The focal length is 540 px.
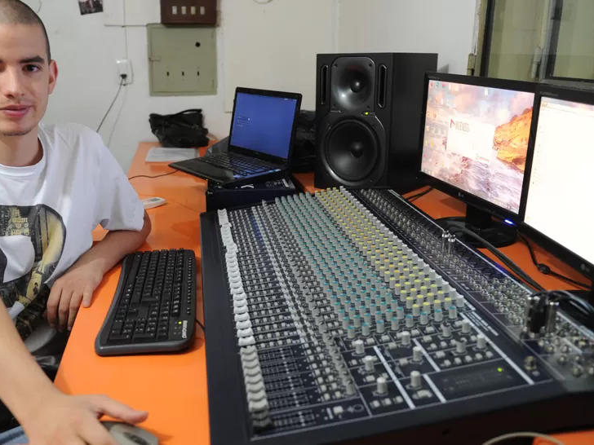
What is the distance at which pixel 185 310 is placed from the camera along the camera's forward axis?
92 cm

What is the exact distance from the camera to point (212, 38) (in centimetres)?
254

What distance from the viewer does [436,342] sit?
73 centimetres

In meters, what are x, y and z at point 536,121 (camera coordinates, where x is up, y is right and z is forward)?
(0.19, 0.45, 1.03)

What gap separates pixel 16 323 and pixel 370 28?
1804 millimetres

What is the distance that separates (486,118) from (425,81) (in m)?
0.27

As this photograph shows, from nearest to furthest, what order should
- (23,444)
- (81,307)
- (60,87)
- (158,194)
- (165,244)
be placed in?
(23,444) → (81,307) → (165,244) → (158,194) → (60,87)

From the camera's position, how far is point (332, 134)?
169 centimetres

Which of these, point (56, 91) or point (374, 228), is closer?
point (374, 228)

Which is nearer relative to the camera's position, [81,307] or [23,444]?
[23,444]

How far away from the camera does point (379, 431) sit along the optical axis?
0.59 metres

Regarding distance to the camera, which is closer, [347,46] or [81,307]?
[81,307]

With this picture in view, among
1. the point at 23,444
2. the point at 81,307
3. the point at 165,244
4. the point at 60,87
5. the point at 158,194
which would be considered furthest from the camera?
the point at 60,87

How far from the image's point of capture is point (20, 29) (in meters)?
1.07

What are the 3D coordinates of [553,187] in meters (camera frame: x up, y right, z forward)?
(0.06, 0.46, 1.00)

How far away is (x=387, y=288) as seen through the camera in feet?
2.85

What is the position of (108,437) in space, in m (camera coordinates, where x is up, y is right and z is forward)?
(-0.25, -0.22, 0.62)

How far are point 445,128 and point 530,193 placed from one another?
34 cm

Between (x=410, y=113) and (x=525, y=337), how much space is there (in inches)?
38.4

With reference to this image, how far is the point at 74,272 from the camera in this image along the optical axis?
3.65 ft

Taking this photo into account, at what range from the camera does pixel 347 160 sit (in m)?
1.69

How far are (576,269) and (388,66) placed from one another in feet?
2.70

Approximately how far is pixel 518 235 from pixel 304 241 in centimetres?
54
